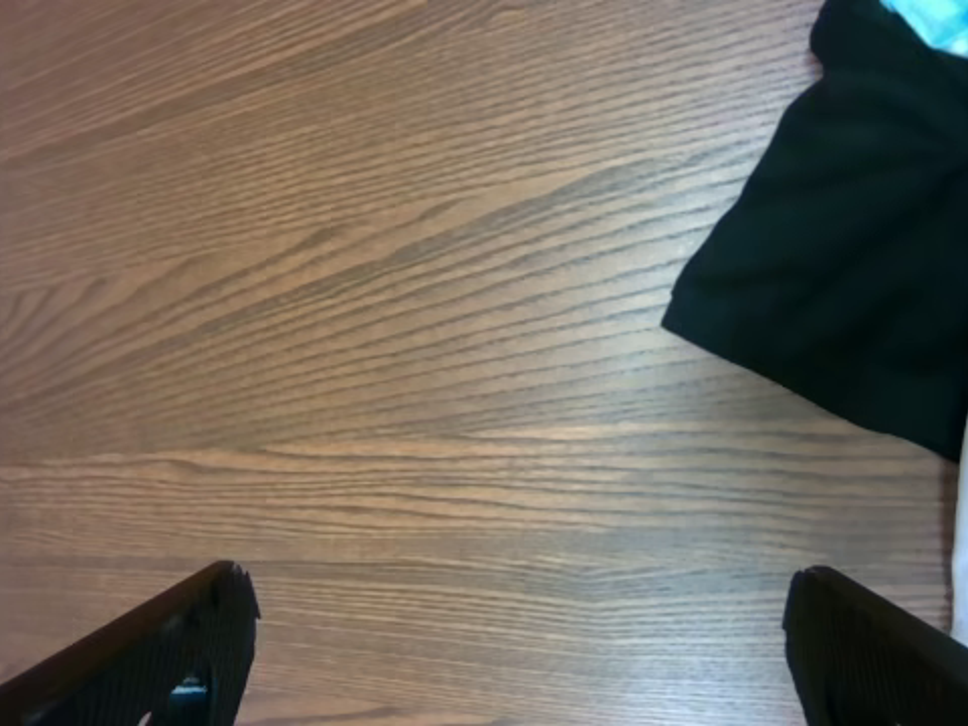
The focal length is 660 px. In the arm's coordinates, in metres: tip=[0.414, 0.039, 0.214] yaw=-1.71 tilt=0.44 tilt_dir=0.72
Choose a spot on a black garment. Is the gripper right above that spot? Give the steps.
Black garment: pixel (831, 289)
Going straight down, the gripper lands at: (680, 370)
Gap right in the image ≈ 0.060 m
Gap up in the image ≈ 0.039 m
Image right, in the arm's axes = (cos(yaw), sin(yaw)) = (cos(-1.71), sin(-1.71)) = (-0.139, -0.990)
Image up, in the arm's axes = (-sin(yaw), cos(yaw)) = (0.990, -0.139)
Move = gap right · image right + gap up · image up = 0.060 · (-0.139, -0.990) + 0.039 · (0.990, -0.139) = (0.030, -0.065) m
New position = tip + move = (0.414, 0.039) + (0.030, -0.065) = (0.444, -0.026) m
Length of the move = √(0.030² + (-0.065)²) = 0.072 m
Lined up (within 0.02 m)? 0.072 ≥ 0.02, so no
